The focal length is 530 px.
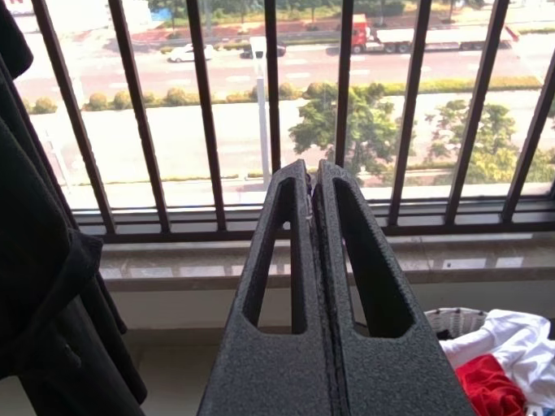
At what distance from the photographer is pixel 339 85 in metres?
0.953

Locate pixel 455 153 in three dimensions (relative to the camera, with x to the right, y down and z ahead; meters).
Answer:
(0.363, -0.112, 1.097)

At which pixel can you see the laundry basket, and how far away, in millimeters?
(458,317), 995 millimeters

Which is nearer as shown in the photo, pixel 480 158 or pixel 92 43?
pixel 92 43

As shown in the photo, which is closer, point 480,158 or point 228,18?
point 228,18

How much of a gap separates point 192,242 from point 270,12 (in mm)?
555

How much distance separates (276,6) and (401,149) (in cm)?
37.2

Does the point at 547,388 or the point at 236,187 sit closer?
the point at 547,388

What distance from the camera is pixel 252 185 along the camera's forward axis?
1.145 m

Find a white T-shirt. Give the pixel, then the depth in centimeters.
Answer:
(523, 348), 90.3 centimeters

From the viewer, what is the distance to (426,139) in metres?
1.071

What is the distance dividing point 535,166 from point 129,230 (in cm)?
90.3

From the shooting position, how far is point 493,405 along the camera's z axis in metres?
0.782

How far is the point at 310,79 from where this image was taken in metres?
0.963

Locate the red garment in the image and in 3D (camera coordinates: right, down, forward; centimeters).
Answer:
(499,405), at (32.7, 29.3, 79.5)

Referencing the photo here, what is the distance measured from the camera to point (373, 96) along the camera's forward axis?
994mm

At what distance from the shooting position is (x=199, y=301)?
3.947 ft

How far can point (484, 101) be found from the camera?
982 millimetres

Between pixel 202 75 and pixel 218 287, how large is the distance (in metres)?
0.471

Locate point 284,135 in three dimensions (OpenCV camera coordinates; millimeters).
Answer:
(11, -145, 1051)
